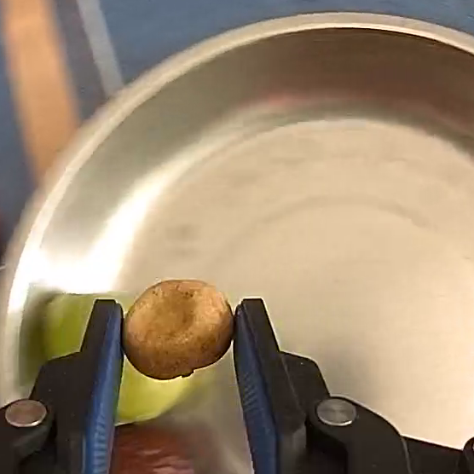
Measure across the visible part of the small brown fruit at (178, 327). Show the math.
Actual size ≈ 2.2 cm
Endpoints: (178, 280), (178, 376)
Size in pixels = 376 - 280 = 96 px
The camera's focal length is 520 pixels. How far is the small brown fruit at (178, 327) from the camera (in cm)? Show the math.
Depth = focal length · actual size / size in pixels = 520 · 2.2 / 96 = 11.9 cm
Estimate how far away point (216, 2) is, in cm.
22.8
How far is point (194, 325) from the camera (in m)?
0.11
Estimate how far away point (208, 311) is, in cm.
11.1
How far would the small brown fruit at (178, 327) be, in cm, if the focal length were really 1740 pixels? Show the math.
Depth = focal length · actual size / size in pixels = 1740 · 2.2 / 96 = 39.9 cm
